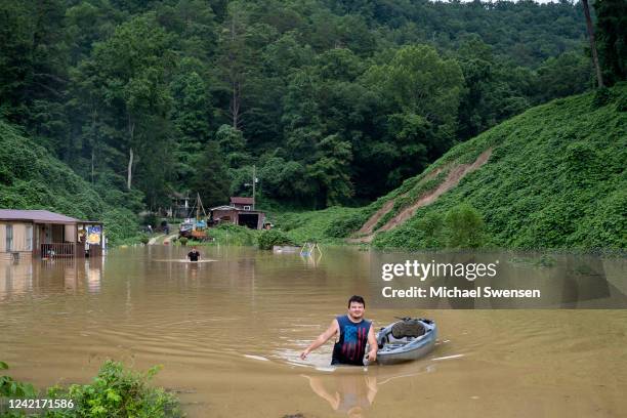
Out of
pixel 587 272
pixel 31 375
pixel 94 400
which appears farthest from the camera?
pixel 587 272

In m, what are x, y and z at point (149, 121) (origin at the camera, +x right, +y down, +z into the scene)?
(-17.33, -9.23, 68.94)

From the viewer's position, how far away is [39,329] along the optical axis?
13531 mm

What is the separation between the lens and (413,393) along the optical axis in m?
9.03

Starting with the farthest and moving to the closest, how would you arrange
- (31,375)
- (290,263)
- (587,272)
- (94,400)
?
(290,263), (587,272), (31,375), (94,400)

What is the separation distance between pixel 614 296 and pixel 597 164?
2069 centimetres

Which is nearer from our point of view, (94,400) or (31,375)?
(94,400)

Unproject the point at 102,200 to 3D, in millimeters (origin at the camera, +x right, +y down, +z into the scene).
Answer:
(-19951, -825, 62000)

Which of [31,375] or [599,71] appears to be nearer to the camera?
[31,375]

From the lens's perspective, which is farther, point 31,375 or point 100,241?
point 100,241

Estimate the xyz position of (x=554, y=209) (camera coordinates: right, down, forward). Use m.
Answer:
(12.62, 0.03, 34.22)

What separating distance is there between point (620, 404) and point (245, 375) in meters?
5.23

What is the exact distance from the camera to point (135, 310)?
16547mm

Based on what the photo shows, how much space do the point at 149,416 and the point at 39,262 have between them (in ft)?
90.6

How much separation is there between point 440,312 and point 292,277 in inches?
392

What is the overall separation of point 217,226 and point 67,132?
58.0 feet

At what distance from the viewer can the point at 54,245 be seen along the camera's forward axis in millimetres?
35125

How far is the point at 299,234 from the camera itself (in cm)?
6494

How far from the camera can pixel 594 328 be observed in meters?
14.0

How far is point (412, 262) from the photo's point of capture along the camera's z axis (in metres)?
31.3

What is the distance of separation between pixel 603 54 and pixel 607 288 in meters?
35.6

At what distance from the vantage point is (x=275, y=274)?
2748 cm

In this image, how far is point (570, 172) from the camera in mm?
37750
